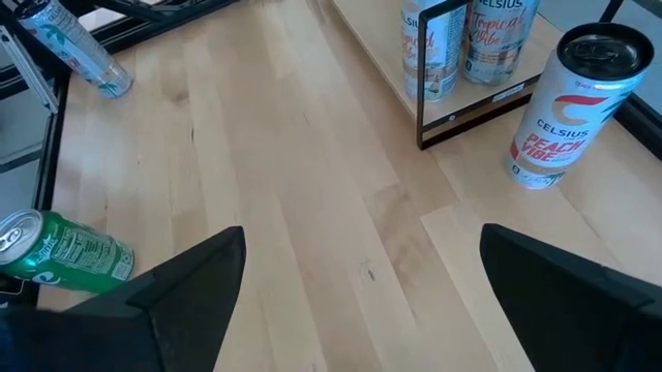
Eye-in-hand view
**Question:** Would nudging the green can @ (56, 253) a little to the left in the camera's view make the gap between the green can @ (56, 253) and the gripper smaller or larger?
**Answer:** Larger

**Question:** Suppose two copies of the canned beverage @ (601, 58) slid sideways at the same speed in opposite directions. Which way, right or left, is the one that exits the photo first going?
**Answer:** Right

**Question:** Of the gripper's left or right sides in the wrist camera view, which one lacks the green can @ (56, 253)?
**Answer:** Right

**Question:** Is the canned beverage @ (601, 58) more or less of a hazard to an arm working on the right side of the view than to one on the left?
**Answer:** More

